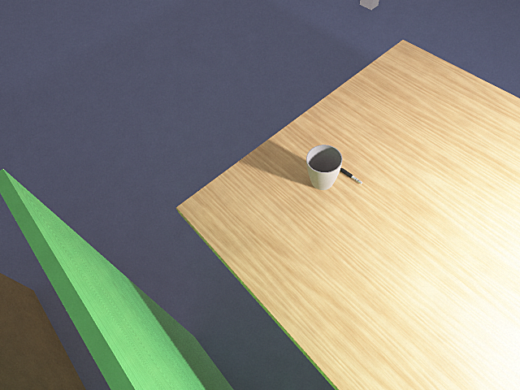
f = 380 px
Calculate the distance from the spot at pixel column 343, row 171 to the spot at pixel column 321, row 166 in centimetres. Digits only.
5.5
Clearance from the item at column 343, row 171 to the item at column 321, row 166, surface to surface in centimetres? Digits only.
2.3
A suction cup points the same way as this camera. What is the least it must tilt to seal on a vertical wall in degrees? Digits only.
57
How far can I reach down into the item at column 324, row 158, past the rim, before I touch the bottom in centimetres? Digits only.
8.7
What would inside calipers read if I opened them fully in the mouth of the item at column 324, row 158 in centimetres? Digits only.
7.7
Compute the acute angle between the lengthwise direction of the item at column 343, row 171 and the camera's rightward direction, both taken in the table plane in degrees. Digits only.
45
